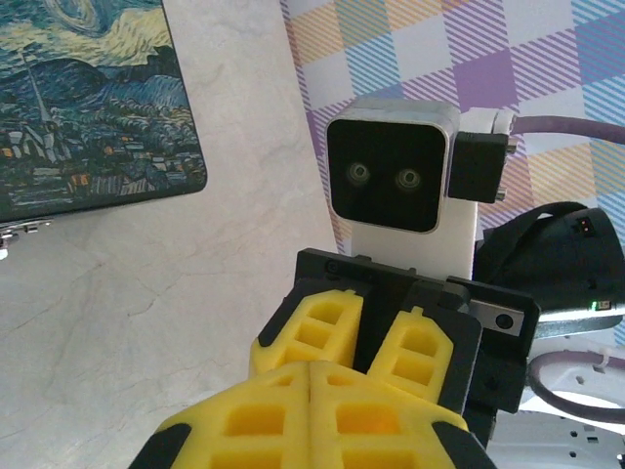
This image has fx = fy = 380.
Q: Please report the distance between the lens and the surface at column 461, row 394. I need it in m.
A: 0.100 m.
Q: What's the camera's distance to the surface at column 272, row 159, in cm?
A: 54.0 cm.
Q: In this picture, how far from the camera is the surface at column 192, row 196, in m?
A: 0.374 m.
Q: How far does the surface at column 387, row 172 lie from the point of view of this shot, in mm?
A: 133 mm.
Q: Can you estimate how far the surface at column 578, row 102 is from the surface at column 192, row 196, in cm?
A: 61.2 cm.
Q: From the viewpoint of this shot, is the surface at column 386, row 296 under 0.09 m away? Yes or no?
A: No.
